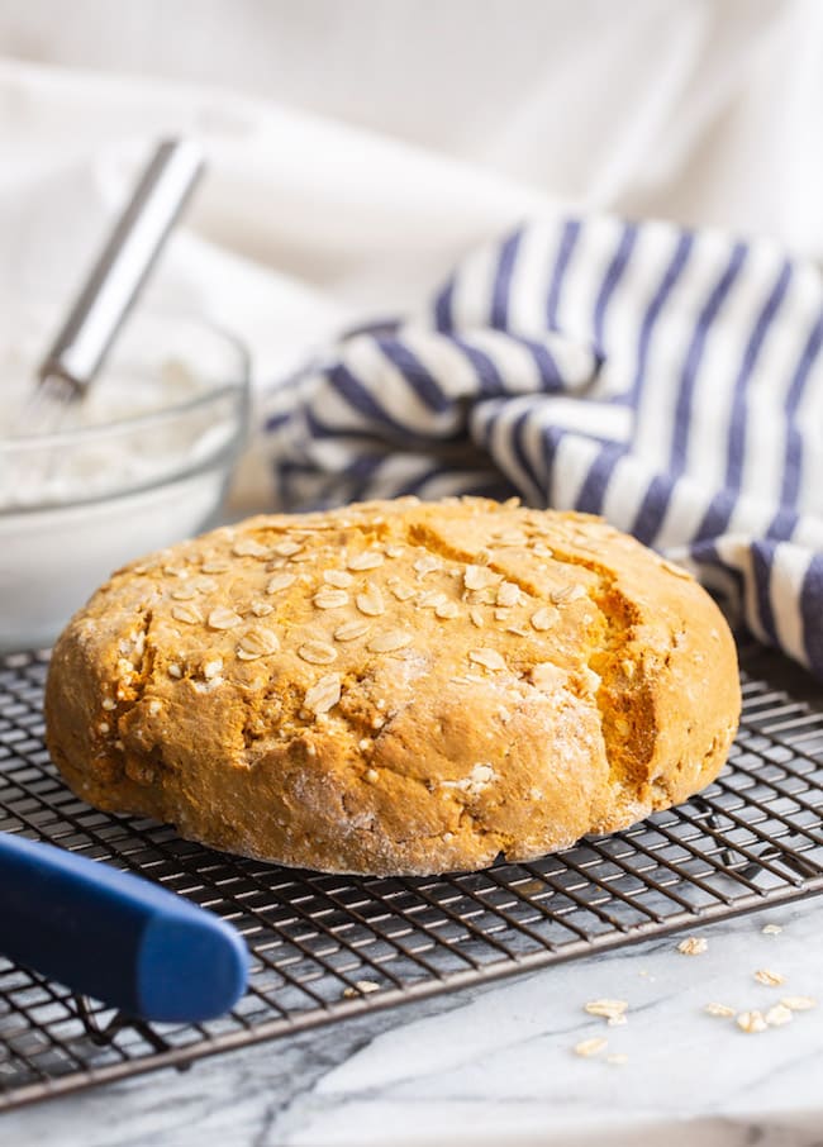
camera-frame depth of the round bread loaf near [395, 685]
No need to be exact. 0.65 meters.
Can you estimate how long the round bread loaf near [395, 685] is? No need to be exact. 0.18 meters.
